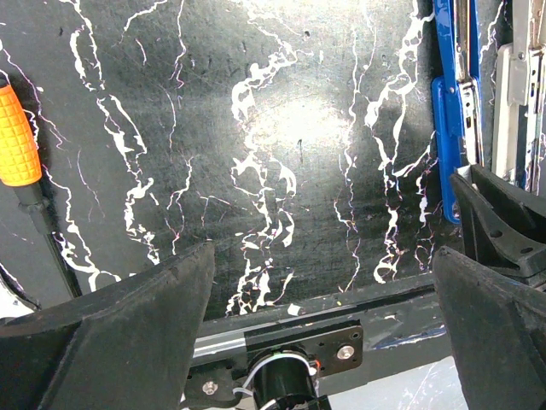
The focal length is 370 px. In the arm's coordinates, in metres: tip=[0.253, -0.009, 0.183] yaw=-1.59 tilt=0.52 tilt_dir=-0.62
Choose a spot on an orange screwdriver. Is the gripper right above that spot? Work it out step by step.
Orange screwdriver: at (1, 127)
Going straight down, the gripper lands at: (259, 142)
Gap right in the image ~ -0.156 m
Gap up in the image ~ 0.029 m
Image right, in the arm's axes = (cos(yaw), sin(yaw)) = (cos(-1.59), sin(-1.59)) = (-0.019, -1.000)
Image up, in the arm's axes = (-sin(yaw), cos(yaw)) = (1.000, -0.019)
Move = gap right * image right + gap up * image up = -0.156 * (-0.019, -1.000) + 0.029 * (1.000, -0.019) = (0.032, 0.155) m
Goal = tip + move = (0.253, -0.009) + (0.032, 0.155) = (0.285, 0.146) m
Distance to move = sqrt(0.032**2 + 0.155**2) = 0.158 m
Lined up (within 0.02 m)? 0.158 >= 0.02, so no
